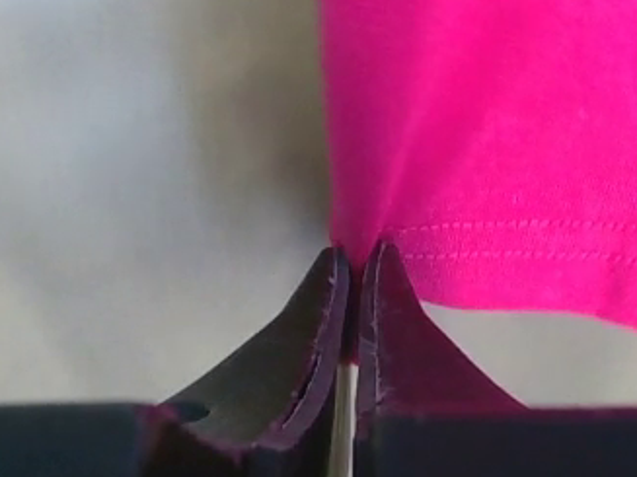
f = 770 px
Q1. Does the surface at (213, 18) appear deeper in the image than the surface at (300, 228)? (yes/no)
A1. no

Q2. what depth is the surface at (0, 289) at
Tell me briefly.
A2. The surface at (0, 289) has a depth from the camera of 16.5 centimeters.

Q3. Would you say the surface at (285, 390) is behind the surface at (28, 162), depth-wise, from the camera's view? (yes/no)
A3. no

Q4. Say the depth of the surface at (402, 191). Tell me briefly.
A4. The surface at (402, 191) is at a depth of 15.5 centimeters.

Q5. How far is the surface at (402, 191) from the surface at (300, 228)? Tell me briefly.
A5. The distance from the surface at (402, 191) to the surface at (300, 228) is 2.3 centimeters.

